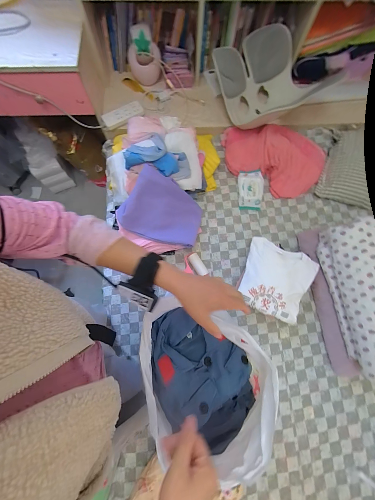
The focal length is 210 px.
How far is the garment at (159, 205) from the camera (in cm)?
82.3
